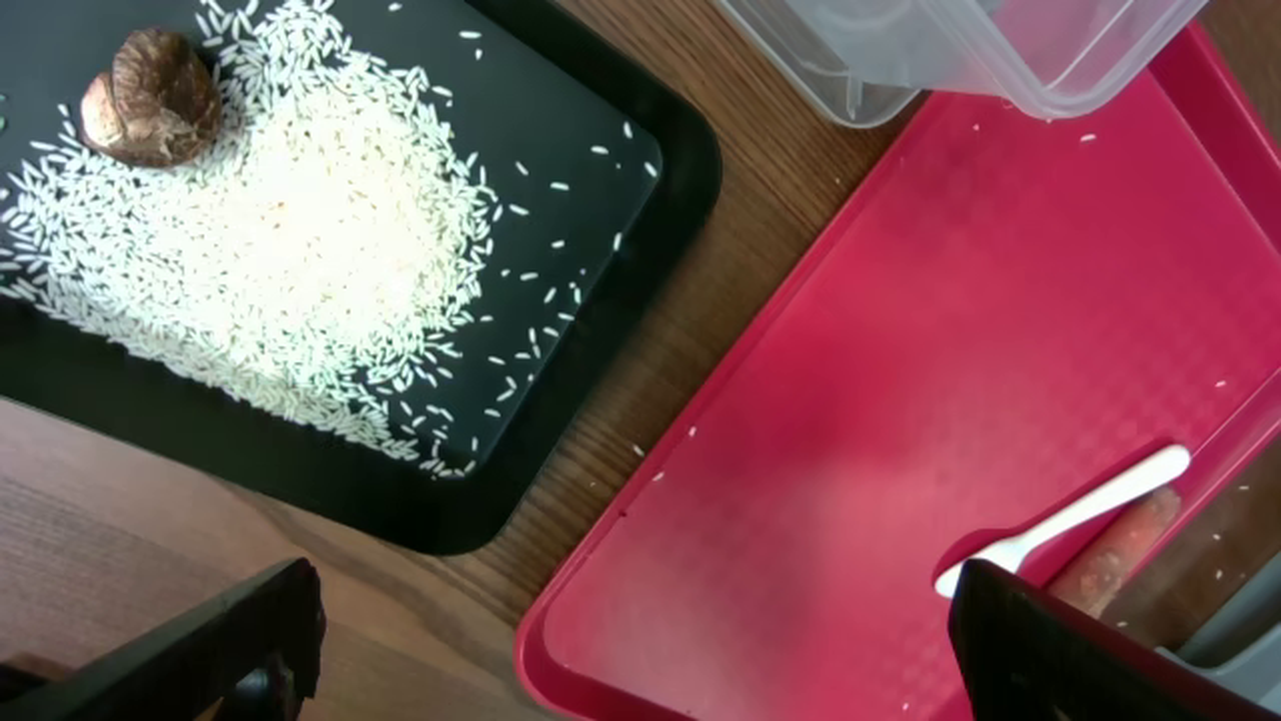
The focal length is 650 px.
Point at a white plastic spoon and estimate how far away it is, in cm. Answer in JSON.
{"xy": [1163, 467], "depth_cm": 35.8}
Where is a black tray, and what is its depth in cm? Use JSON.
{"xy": [549, 97], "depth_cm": 23.1}
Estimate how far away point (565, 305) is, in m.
0.261
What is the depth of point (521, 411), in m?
0.272
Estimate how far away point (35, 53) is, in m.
0.197
